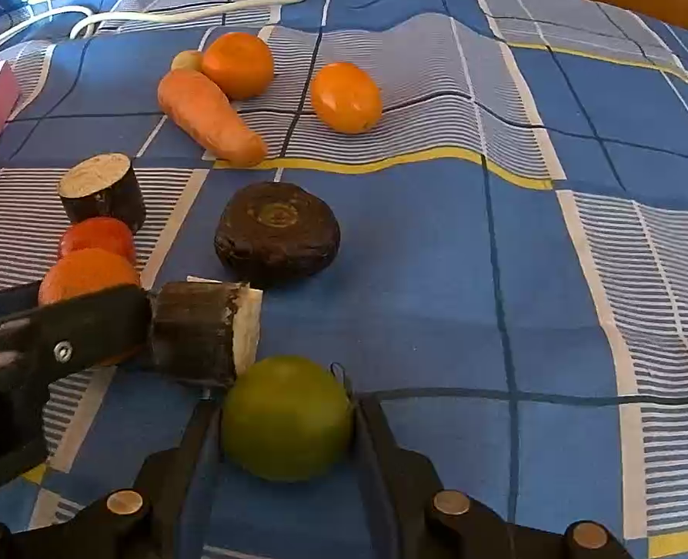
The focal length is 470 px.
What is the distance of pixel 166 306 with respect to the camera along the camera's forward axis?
0.404ft

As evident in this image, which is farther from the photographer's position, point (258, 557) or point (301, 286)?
point (301, 286)

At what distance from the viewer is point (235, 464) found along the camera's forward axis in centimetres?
12.2

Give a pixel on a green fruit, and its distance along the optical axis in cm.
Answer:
(287,415), 10.6 cm

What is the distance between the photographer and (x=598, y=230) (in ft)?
0.592

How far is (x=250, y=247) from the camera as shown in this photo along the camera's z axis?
0.501 ft

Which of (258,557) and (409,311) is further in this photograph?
(409,311)

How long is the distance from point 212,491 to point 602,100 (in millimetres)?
291

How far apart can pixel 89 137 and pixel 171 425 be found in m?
0.189

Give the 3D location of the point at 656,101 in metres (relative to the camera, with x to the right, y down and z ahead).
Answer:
(0.213, -0.118, 0.250)

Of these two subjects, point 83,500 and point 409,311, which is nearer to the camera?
point 83,500

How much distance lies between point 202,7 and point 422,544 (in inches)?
15.05

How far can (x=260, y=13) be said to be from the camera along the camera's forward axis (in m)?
0.313

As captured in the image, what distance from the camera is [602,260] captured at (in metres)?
0.171

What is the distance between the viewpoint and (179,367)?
12.3 centimetres

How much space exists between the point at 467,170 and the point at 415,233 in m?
0.046

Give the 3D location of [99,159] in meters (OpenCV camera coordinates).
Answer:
(-0.105, -0.053, 0.182)

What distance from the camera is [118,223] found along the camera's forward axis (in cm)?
16.4
